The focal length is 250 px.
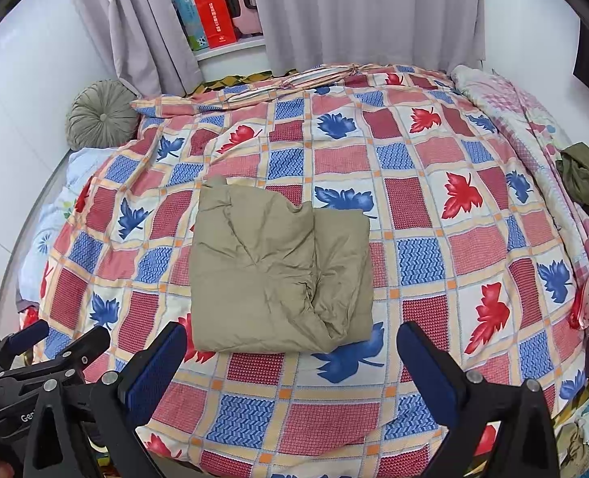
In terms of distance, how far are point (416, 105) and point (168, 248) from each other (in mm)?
892

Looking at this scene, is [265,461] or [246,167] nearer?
[265,461]

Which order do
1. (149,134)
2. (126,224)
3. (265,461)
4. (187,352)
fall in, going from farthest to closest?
(149,134) → (126,224) → (187,352) → (265,461)

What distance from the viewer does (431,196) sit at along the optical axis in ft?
1.79

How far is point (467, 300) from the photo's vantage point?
39.3 cm

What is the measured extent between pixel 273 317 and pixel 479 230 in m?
0.48

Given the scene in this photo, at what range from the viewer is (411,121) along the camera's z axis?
67.9 cm

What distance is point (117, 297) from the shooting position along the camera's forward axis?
1.664ft

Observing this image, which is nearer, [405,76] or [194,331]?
[194,331]

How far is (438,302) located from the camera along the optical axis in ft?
1.35

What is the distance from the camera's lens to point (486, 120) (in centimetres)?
65.3

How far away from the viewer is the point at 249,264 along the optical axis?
39.4 cm

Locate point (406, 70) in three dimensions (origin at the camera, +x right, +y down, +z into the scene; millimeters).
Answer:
(496, -761, 845)

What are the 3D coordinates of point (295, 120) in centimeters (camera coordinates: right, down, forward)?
(0.3, -37.5, 72.7)

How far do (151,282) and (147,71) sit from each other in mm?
989

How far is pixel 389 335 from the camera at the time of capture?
1.305 feet

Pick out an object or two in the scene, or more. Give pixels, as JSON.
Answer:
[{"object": "pink floral blanket", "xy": [512, 103]}, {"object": "dark olive garment", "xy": [585, 179]}]

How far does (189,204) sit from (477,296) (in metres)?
0.72
